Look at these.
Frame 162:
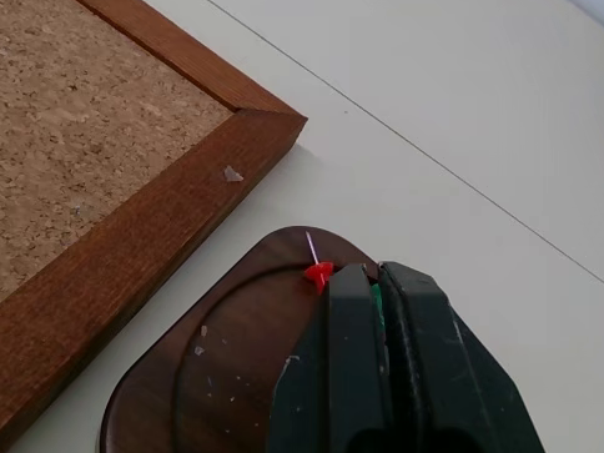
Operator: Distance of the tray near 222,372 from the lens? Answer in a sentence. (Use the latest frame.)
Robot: The tray near 222,372 is at a depth of 12.7 cm.
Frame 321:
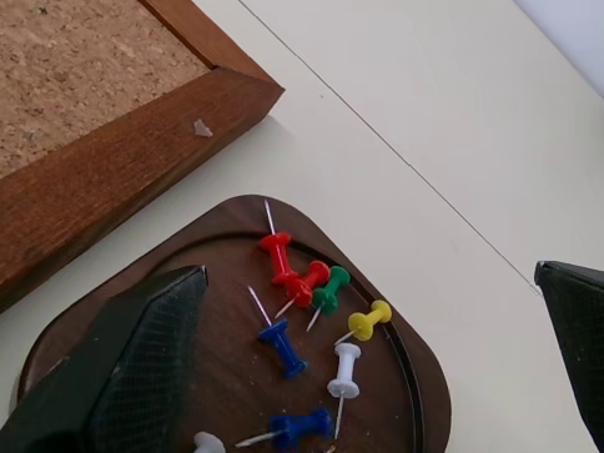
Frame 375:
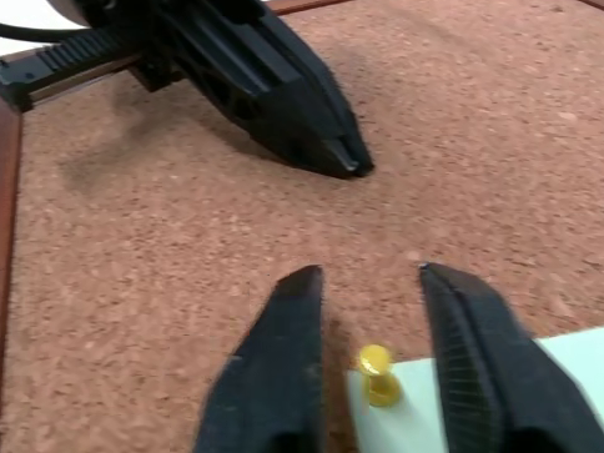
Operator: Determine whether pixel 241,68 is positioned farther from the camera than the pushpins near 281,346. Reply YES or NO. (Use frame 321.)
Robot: YES
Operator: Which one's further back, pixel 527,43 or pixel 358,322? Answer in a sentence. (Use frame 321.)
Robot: Comparing pixel 358,322 and pixel 527,43, the more distant object is pixel 527,43.
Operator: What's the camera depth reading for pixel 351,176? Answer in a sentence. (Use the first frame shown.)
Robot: From the lens, pixel 351,176 is about 21.1 cm away.
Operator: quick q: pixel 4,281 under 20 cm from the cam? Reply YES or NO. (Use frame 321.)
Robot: YES
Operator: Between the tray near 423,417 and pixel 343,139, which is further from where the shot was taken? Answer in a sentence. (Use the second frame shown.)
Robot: Seen from the camera, of pixel 343,139 and the tray near 423,417 the further one is pixel 343,139.
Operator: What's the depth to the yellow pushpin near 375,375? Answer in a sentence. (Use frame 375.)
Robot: The yellow pushpin near 375,375 appears at a camera distance of 8.7 cm.
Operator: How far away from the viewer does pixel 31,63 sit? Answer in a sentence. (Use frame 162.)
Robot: Pixel 31,63 sits 16.2 cm from the camera.
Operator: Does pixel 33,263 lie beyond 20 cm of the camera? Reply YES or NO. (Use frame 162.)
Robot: NO
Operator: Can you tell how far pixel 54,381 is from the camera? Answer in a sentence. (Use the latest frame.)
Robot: The distance from the camera to pixel 54,381 comes out to 10.5 cm.
